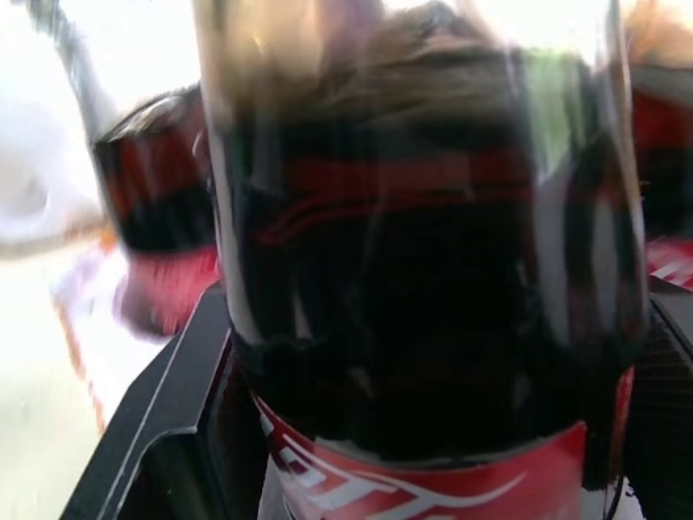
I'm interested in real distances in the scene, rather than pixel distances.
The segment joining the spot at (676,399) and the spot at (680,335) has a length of 0.8 cm.
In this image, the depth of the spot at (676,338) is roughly 6.4 cm.
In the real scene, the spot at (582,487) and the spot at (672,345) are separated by 2.0 cm, point to point.
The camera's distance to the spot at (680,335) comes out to 6.4 cm.
